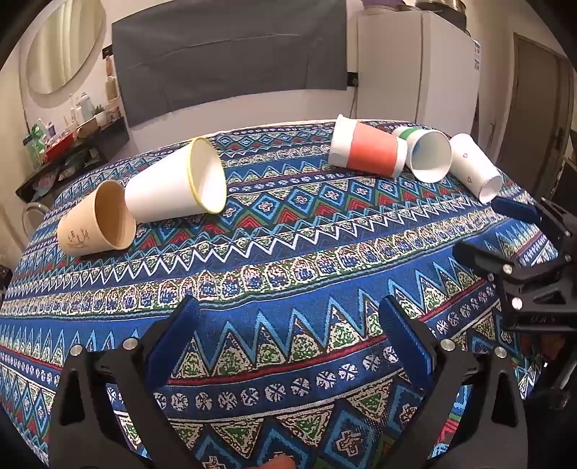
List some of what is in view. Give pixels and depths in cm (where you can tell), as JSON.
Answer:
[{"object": "patterned tablecloth", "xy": [288, 252], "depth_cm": 17.4}, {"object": "tan cup", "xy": [94, 220]}, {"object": "wall", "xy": [240, 110], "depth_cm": 94.6}, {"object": "cluttered shelf", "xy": [65, 144]}, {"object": "green band", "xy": [407, 133]}, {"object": "white fridge", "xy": [414, 72], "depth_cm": 61.7}]

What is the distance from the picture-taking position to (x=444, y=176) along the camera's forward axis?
0.273m

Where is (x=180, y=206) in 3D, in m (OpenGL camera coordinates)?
(-0.092, 0.026, -0.171)

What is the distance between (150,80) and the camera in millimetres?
678

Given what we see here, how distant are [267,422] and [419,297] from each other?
130 mm

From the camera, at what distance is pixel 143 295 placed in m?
0.143

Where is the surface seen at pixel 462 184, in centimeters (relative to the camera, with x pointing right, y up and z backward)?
(26.8, 8.1, -26.1)

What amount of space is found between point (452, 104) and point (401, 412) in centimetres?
112.8

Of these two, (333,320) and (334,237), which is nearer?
(333,320)

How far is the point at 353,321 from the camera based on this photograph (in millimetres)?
130

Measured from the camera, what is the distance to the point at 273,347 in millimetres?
119

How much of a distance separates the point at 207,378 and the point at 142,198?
0.530ft

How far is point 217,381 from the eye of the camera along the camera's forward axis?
0.102 meters

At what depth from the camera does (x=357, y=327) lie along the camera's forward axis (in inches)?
5.00

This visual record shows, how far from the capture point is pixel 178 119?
866 mm

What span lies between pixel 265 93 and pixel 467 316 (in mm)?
1136

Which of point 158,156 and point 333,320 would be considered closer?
point 333,320

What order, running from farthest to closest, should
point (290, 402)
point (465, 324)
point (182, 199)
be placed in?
point (182, 199)
point (465, 324)
point (290, 402)
